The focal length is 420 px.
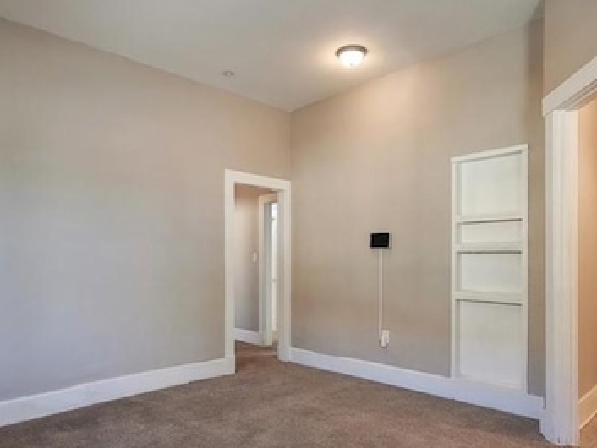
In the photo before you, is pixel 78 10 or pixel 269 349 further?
pixel 269 349

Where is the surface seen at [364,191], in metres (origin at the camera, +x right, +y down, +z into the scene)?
(0.68, -0.31, 4.51)

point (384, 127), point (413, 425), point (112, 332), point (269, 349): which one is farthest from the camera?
point (269, 349)

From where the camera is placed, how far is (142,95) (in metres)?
3.99

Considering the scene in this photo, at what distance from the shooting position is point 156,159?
13.2 ft

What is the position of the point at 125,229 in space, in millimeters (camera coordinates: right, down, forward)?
(-1574, 66, 3757)

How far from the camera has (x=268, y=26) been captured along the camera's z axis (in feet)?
11.3

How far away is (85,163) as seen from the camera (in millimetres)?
3541

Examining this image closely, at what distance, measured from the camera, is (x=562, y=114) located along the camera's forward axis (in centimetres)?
282

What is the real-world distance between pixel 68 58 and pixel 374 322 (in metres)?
3.63

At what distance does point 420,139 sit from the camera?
13.5ft

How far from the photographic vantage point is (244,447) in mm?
2539

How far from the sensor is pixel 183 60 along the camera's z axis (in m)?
3.96

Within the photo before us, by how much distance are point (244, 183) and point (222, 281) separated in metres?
1.15

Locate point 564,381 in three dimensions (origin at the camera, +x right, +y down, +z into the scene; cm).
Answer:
(168, 101, 264)

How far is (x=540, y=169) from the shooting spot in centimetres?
332

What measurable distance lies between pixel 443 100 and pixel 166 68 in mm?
2586

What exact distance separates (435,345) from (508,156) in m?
1.72

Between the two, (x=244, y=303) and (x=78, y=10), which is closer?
(x=78, y=10)

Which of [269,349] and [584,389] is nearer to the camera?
[584,389]

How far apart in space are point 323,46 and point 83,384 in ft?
11.5

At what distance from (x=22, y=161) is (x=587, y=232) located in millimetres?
4244

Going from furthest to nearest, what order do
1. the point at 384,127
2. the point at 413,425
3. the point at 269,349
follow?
the point at 269,349
the point at 384,127
the point at 413,425
